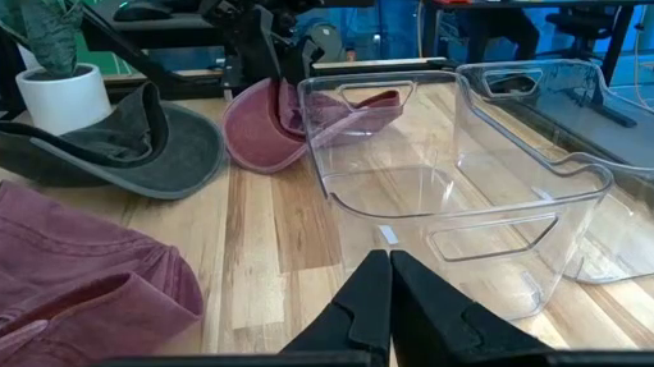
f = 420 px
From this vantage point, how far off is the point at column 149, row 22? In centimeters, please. Maybe 99.1 centimeters.
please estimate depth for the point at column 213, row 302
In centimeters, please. It's roughly 30.2 centimeters from the lens.
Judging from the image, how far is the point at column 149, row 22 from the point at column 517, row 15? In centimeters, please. I'd say 235.8 centimeters.
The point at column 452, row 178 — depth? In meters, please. I'd say 0.450 meters.
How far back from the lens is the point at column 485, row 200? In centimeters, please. About 40.9 centimeters.
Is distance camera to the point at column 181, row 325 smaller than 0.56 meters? Yes.
